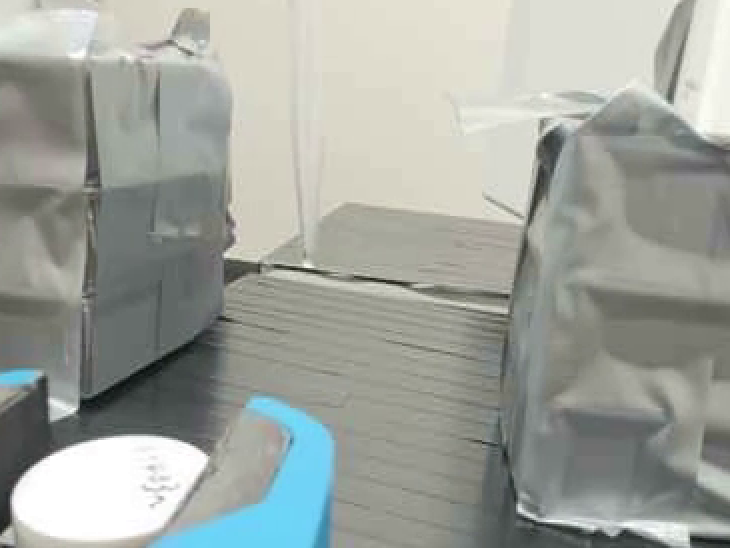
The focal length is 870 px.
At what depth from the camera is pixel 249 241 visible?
3.877 feet

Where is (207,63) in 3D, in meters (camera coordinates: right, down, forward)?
(-0.062, -0.082, 0.354)

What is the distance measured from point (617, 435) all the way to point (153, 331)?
0.578 feet

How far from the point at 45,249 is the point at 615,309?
178mm

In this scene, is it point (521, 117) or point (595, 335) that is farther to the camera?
point (521, 117)

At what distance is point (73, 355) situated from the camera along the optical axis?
0.954ft

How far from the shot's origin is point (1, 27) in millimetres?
281

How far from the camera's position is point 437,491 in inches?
10.22

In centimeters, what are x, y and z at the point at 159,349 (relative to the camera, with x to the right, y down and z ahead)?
(-7.9, 2.9, 33.4)

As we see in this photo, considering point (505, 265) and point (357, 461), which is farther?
point (505, 265)

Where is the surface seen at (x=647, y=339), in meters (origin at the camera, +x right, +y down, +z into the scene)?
(0.076, 0.018, 0.232)

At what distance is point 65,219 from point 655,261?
0.588 feet

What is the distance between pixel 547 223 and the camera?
231 mm

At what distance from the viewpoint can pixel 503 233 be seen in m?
0.709

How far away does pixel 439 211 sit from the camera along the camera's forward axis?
1.087 m

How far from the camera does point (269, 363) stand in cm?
35.5

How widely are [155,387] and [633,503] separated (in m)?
0.173

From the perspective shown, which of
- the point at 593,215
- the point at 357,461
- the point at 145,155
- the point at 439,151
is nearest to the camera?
the point at 593,215

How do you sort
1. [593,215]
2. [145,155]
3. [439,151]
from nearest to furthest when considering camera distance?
[593,215] < [145,155] < [439,151]

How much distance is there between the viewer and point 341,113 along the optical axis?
1.101 metres

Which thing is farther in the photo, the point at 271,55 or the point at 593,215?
the point at 271,55

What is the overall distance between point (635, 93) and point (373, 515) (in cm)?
13.2

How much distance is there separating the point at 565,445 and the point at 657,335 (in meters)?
0.040
